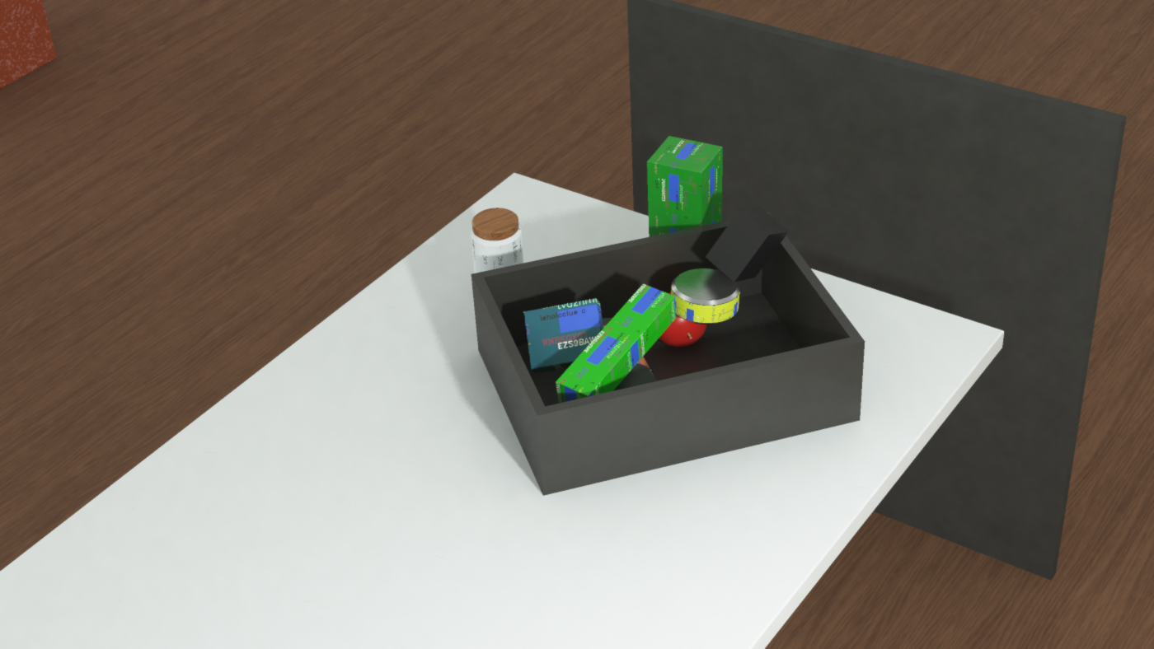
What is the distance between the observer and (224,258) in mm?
3835

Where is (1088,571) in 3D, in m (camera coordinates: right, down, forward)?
(0.840, 0.407, 2.966)

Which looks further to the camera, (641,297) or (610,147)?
(610,147)

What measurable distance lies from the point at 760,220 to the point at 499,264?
358 mm

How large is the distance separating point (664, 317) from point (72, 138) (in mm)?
2506

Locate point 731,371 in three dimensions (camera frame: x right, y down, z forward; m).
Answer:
(0.178, 0.054, 2.080)

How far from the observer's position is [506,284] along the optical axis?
227.2cm

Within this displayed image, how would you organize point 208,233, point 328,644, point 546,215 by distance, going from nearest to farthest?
1. point 328,644
2. point 546,215
3. point 208,233

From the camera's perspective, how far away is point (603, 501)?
6.846 ft

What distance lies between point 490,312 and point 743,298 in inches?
15.11

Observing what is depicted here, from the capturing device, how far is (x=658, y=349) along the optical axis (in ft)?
7.588

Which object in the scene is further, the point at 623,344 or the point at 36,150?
the point at 36,150

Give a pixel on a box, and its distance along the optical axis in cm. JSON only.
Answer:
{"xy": [618, 345], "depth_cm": 213.4}

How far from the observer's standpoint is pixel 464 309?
2409 millimetres

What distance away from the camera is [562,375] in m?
2.106

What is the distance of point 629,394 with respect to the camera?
205.4 cm

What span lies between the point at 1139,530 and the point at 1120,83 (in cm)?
157.2

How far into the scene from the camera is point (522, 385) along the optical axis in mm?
2080
